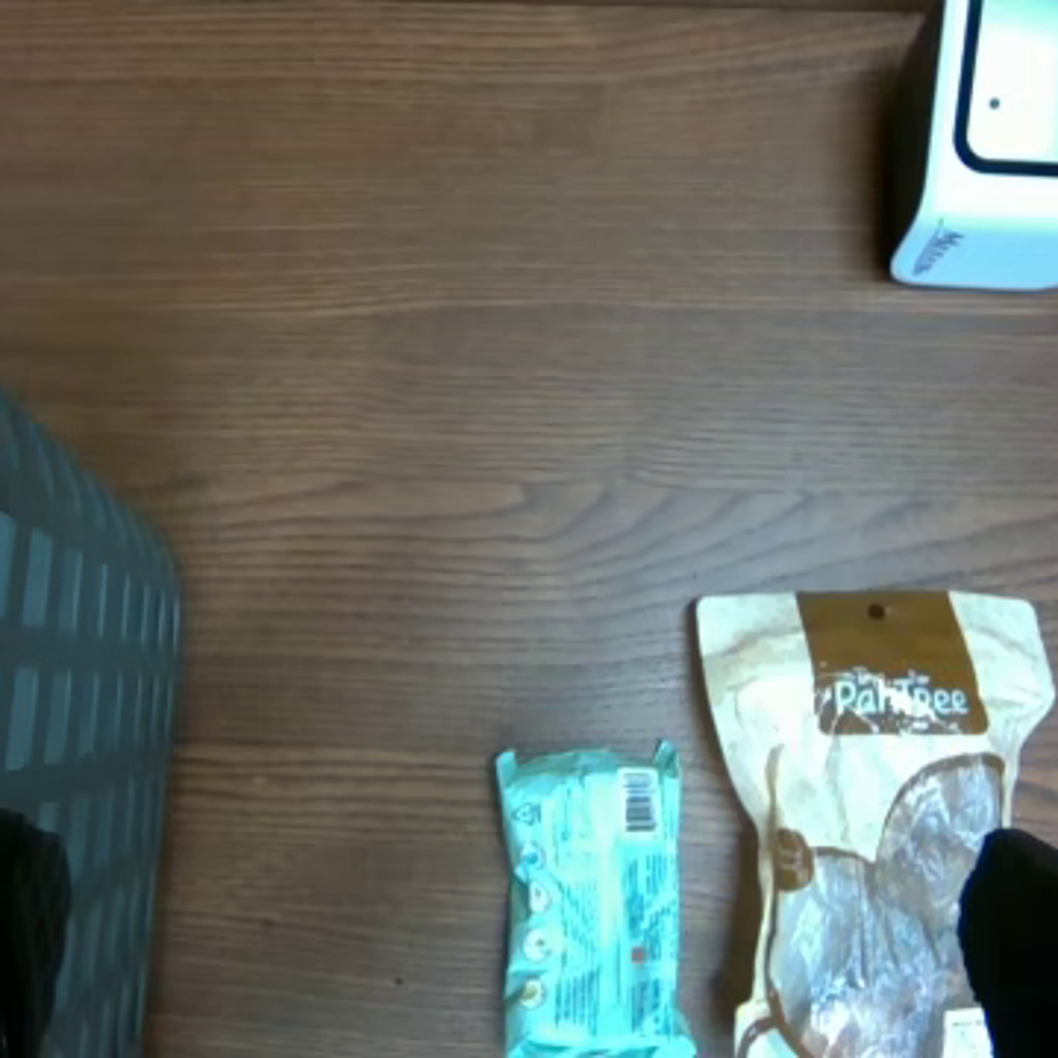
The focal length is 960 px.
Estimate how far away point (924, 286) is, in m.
0.456
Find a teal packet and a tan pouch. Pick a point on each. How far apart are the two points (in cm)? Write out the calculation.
Teal packet: pixel (592, 803), depth ≈ 39.5 cm
Tan pouch: pixel (877, 689), depth ≈ 39.1 cm
Gap in the image plane ≈ 12.6 cm
Depth gap = 39.5 − 39.1 = 0.4 cm
Total distance = √(gap in the image plane² + depth gap²) = √(12.6² + 0.4²) = 12.6 cm
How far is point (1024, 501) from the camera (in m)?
0.438
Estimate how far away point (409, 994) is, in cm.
40.3
